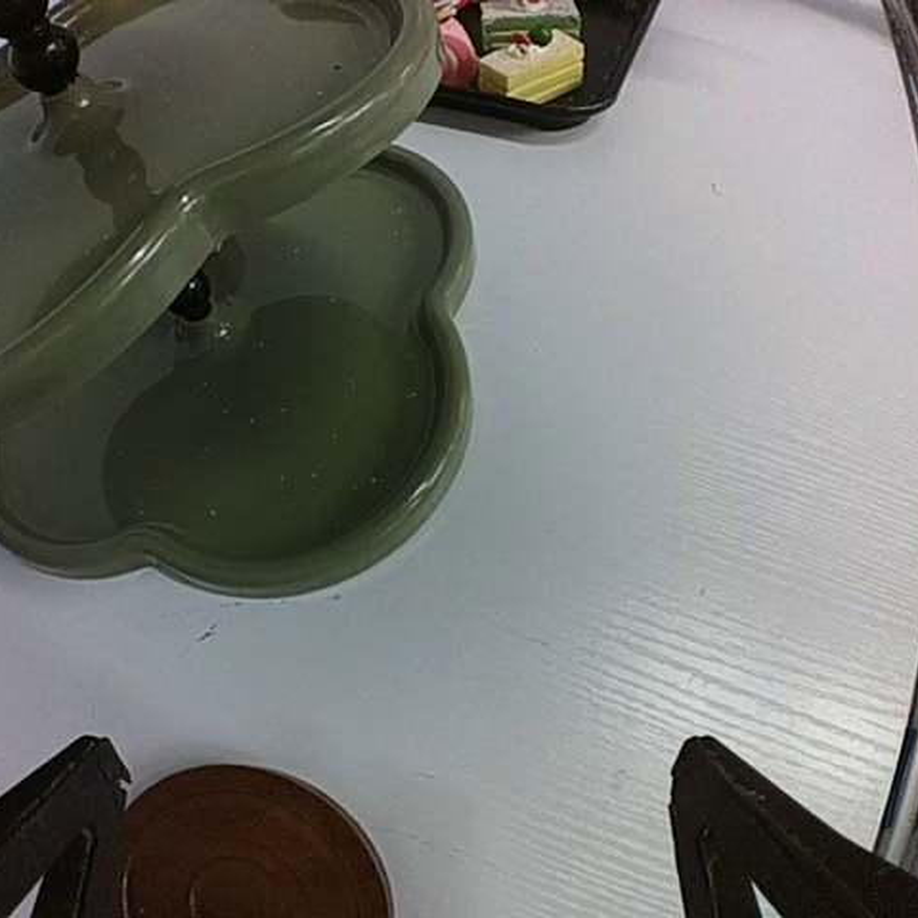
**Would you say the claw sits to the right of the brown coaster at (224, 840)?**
Yes

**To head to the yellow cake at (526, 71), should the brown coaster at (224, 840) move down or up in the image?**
Up

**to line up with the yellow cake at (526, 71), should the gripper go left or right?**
Right

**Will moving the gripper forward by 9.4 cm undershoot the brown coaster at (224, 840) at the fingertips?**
No

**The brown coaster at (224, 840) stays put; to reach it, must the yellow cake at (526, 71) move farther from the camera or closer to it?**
Closer

